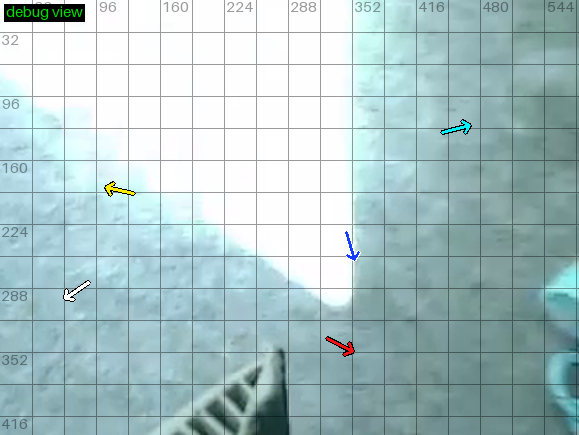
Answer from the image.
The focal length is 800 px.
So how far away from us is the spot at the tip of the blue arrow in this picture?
22.4cm
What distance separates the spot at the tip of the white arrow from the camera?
22.7cm
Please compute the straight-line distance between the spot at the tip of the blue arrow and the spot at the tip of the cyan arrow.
5.4cm
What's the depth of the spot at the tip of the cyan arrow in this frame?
23.6cm
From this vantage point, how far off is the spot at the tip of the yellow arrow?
23.4cm
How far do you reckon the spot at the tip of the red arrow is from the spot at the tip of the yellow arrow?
8.4cm
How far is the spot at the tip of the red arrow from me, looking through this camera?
21.7cm
